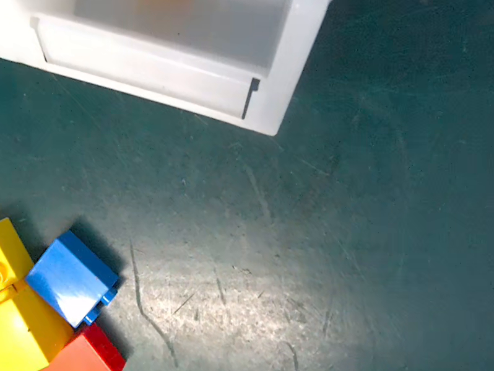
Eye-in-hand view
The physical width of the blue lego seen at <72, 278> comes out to 4.3 cm.
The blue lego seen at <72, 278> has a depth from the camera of 22.6 cm.
